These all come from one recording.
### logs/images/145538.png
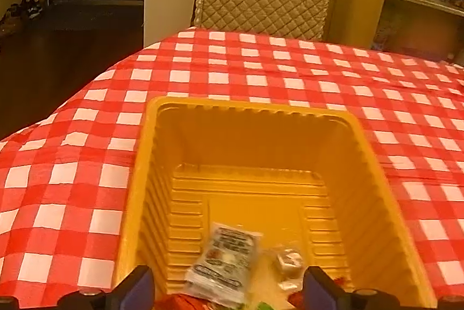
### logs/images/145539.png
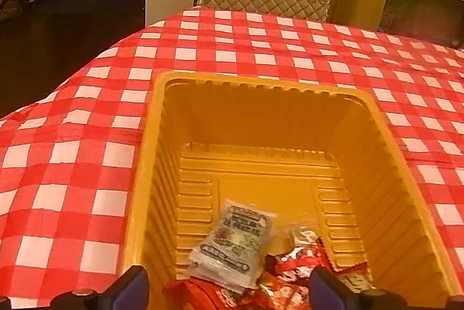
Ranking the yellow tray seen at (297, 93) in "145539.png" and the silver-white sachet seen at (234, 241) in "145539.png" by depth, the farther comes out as the yellow tray.
